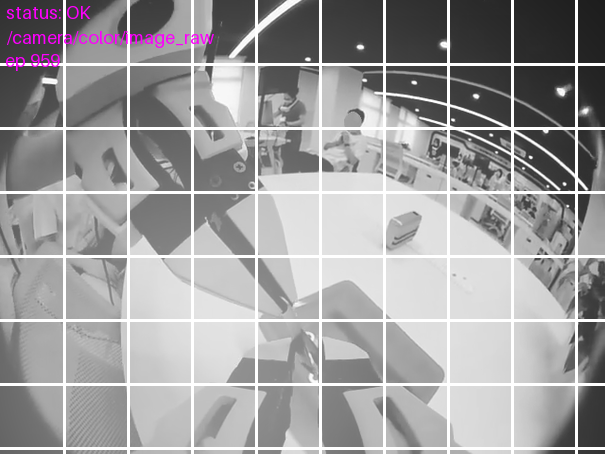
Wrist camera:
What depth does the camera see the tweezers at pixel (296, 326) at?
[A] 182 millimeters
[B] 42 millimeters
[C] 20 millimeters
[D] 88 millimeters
[D] 88 millimeters
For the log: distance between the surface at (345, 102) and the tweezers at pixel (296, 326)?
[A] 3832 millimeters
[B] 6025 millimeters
[A] 3832 millimeters
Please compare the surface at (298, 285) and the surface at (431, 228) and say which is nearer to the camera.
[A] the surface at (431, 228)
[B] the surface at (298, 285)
[B] the surface at (298, 285)
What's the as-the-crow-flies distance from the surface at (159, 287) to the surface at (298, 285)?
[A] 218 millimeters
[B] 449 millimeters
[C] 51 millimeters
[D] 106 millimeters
[A] 218 millimeters
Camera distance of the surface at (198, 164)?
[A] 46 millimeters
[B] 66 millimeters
[B] 66 millimeters
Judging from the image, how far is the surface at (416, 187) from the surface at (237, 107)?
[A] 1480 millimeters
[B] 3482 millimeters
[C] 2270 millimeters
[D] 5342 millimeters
[B] 3482 millimeters
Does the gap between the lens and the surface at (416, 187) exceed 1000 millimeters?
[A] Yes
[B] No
[A] Yes
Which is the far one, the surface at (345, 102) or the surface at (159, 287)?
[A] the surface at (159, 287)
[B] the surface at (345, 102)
[B] the surface at (345, 102)
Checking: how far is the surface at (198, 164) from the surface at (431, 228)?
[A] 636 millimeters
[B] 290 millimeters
[A] 636 millimeters
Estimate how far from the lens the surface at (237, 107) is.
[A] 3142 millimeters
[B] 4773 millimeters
[A] 3142 millimeters
